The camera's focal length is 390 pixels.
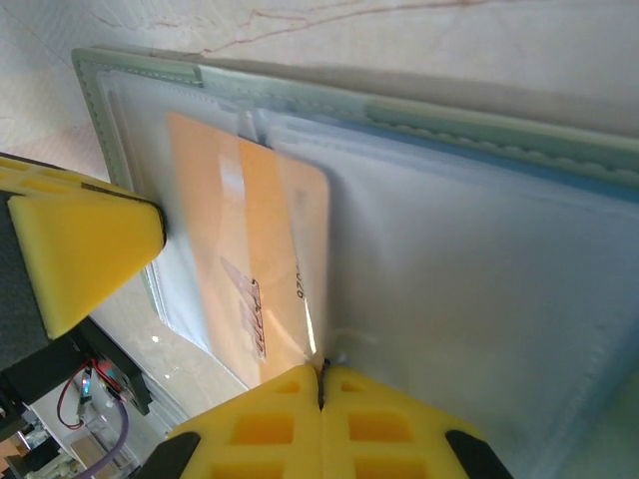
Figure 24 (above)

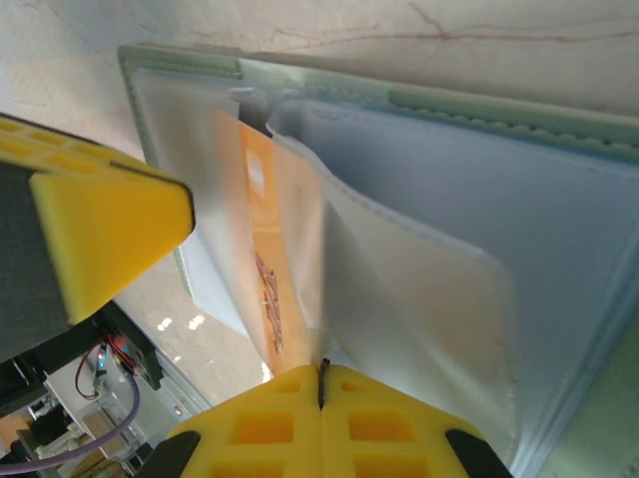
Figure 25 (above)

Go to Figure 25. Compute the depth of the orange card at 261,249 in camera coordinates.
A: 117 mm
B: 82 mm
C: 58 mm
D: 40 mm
A
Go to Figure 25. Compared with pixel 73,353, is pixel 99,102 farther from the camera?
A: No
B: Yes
A
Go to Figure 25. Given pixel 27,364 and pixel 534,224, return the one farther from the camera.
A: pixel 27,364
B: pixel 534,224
A
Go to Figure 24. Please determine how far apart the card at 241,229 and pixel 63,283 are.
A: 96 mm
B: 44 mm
B
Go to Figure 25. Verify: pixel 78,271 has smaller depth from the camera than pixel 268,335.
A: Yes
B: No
A
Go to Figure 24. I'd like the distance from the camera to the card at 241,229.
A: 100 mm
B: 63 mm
A
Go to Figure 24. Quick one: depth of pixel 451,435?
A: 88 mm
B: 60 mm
B
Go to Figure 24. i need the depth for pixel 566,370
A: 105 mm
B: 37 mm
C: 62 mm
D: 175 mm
C
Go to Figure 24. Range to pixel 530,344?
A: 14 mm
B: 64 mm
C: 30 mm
B
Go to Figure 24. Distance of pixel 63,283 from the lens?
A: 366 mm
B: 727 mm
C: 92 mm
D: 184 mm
C
